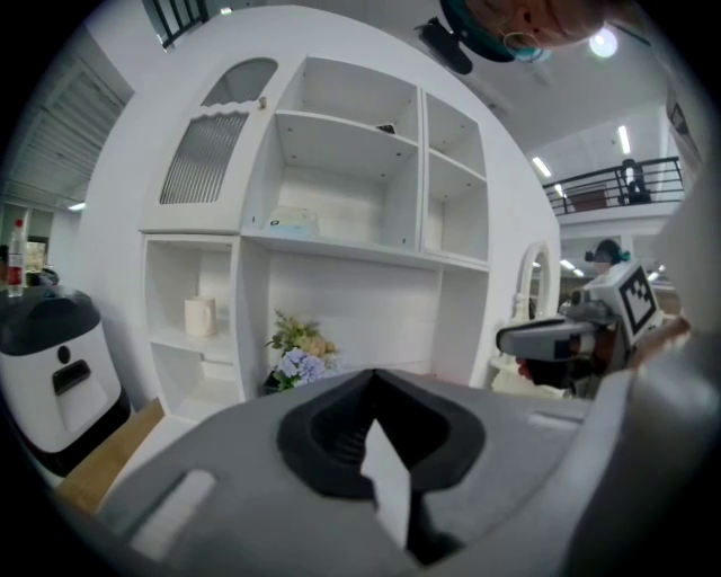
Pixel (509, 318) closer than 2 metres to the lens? yep
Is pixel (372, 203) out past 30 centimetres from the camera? yep
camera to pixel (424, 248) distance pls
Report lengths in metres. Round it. Estimated at 0.43 metres.
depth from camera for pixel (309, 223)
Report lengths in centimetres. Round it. Somewhere near 42 centimetres.
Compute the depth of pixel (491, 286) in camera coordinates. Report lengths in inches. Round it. It's 21 inches away.
